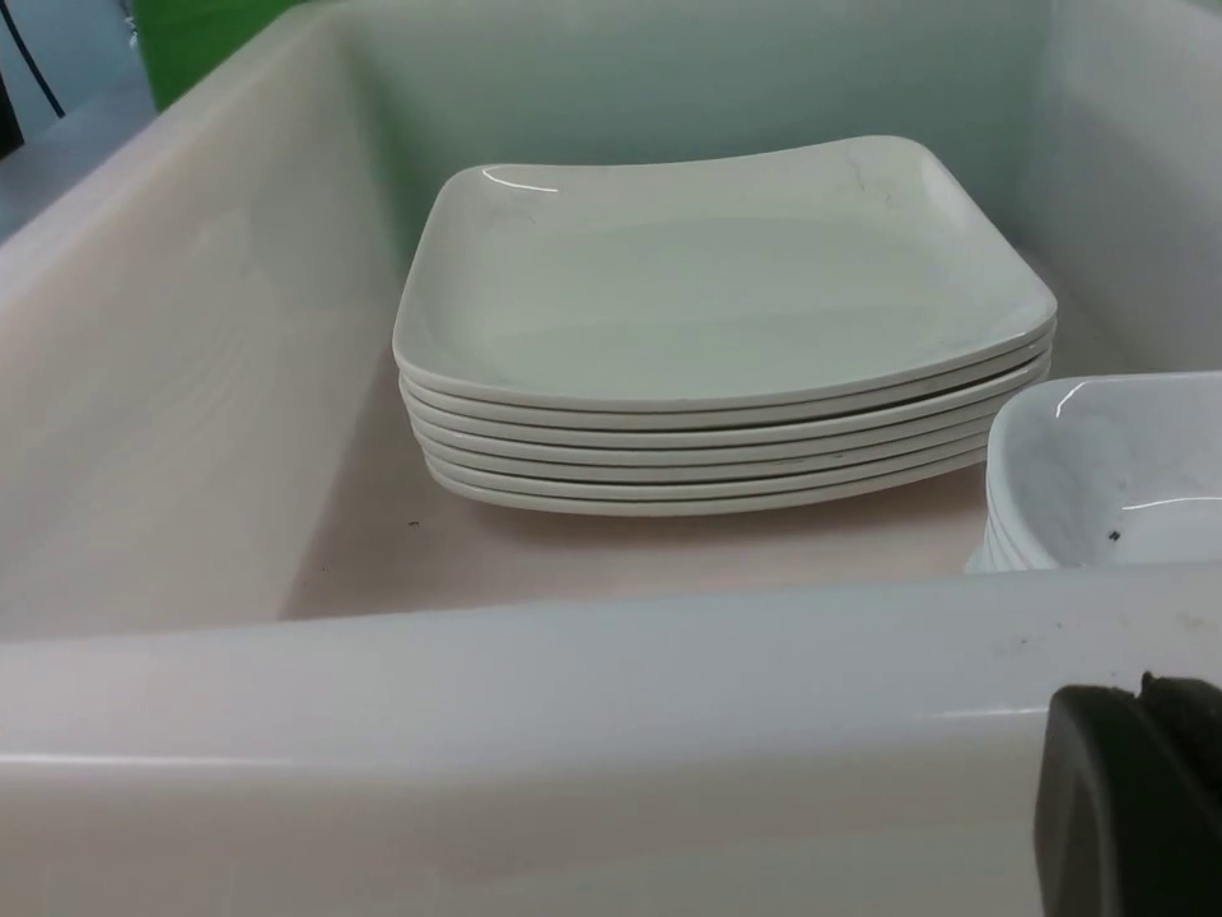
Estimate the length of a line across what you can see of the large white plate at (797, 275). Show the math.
True size ≈ 23.5 cm
Opposite edges: (401, 303), (1018, 256)
Apparent size = √((1018 − 401)² + (303 − 256)²) = 619 px
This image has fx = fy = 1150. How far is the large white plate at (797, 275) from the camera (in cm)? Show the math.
Distance from the camera = focal length × true size / apparent size = 1150 × 23.5 / 619 = 43.7 cm
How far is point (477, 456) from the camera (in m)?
0.38
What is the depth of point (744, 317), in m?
0.45
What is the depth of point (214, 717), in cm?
14.9
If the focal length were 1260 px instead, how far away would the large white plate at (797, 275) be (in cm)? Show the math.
Distance from the camera = focal length × true size / apparent size = 1260 × 23.5 / 619 = 47.8 cm
